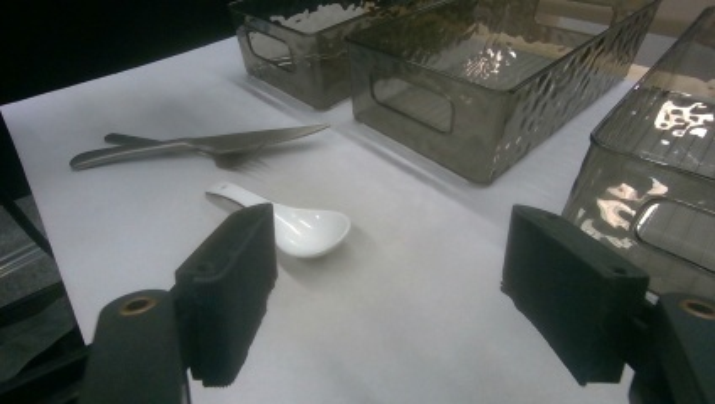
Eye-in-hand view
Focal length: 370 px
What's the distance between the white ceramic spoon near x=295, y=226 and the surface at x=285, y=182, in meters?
It comes to 0.062 m.
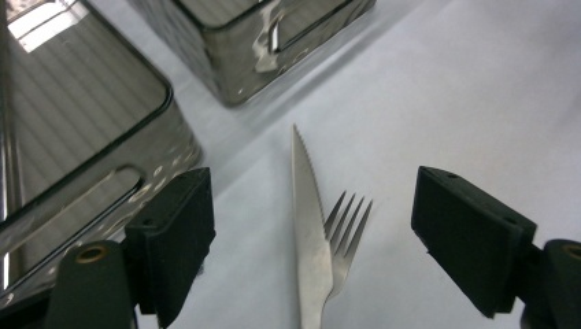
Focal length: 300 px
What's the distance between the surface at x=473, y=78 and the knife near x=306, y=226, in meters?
It comes to 0.172 m.
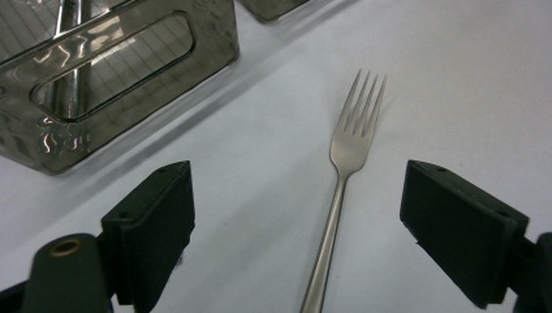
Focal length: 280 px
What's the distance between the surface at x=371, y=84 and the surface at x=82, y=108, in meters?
It comes to 0.196 m.
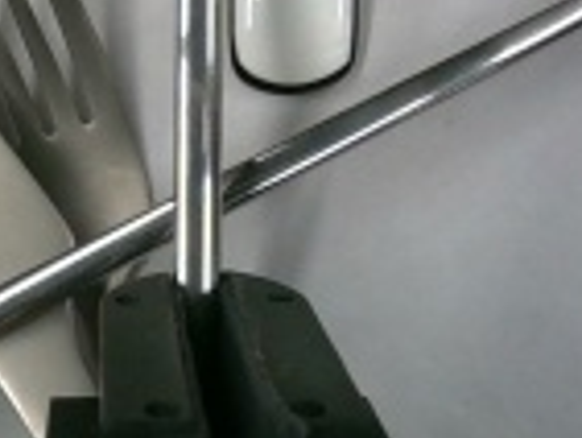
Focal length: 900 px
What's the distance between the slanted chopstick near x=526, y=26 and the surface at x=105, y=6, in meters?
It comes to 0.060 m.
